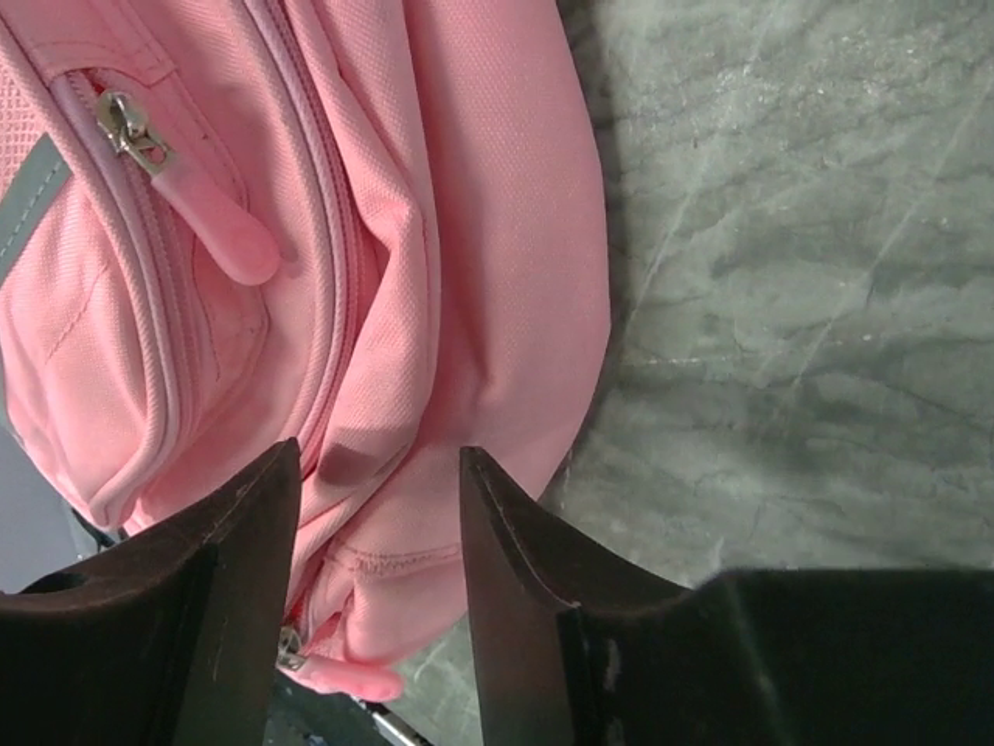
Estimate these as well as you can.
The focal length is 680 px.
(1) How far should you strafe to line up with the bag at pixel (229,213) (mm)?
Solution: 30 millimeters left.
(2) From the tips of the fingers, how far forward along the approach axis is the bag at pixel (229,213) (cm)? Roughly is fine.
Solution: 3 centimeters.
